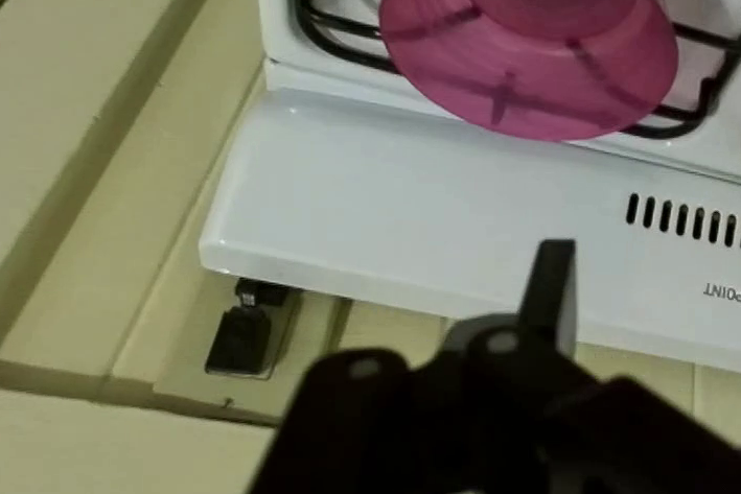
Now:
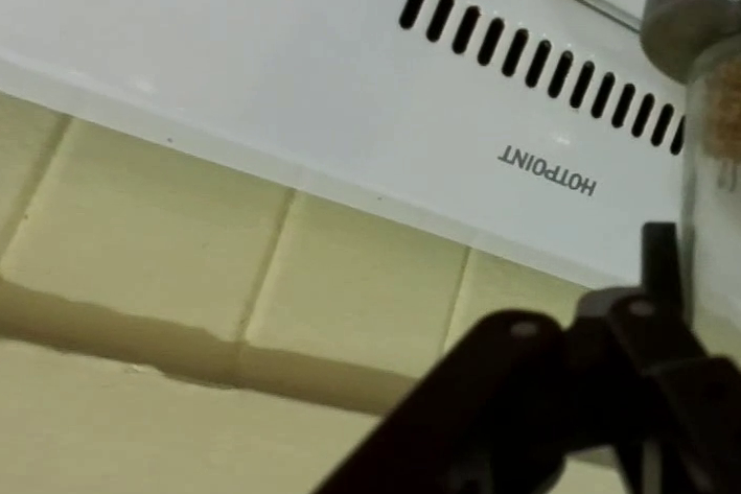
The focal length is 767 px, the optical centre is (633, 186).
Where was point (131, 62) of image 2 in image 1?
[490, 275]
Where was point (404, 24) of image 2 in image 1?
[629, 220]
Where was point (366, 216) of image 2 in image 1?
[623, 357]
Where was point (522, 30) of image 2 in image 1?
[699, 208]
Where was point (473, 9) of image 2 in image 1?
[668, 202]
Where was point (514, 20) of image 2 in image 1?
[694, 203]
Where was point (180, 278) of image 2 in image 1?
hidden
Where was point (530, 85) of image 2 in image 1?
[712, 241]
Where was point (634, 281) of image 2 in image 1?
out of view
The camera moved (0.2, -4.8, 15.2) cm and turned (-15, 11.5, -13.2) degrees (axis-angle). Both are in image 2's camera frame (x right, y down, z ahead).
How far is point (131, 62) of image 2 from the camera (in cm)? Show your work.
Same point in image 1: (490, 275)
Lens distortion: small
Without the rotation = (490, 275) rotated by (15, -11.5, 13.2) degrees = (326, 17)
Disparity in x = 326 - 131 = 195 px
Pixels from centre = 326 - 633 = -307 px
Depth = (focal length · move right - pixels from centre · move ahead) / disparity = (767 · 0.2 - (-307) · 15.2) / 195 = (153.4 - (-4666.4)) / 195 = 4819.8 / 195 = 24.7 cm
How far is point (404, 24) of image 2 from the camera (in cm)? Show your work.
Same point in image 1: (629, 220)
Lens distortion: small
Without the rotation = (629, 220) rotated by (15, -11.5, 13.2) degrees = (487, -4)
Disparity in x = 487 - 404 = 83 px
Pixels from centre = 487 - 633 = -146 px
Depth = (focal length · move right - pixels from centre · move ahead) / disparity = (767 · 0.2 - (-146) · 15.2) / 83 = (153.4 - (-2219.2)) / 83 = 2372.6 / 83 = 28.6 cm
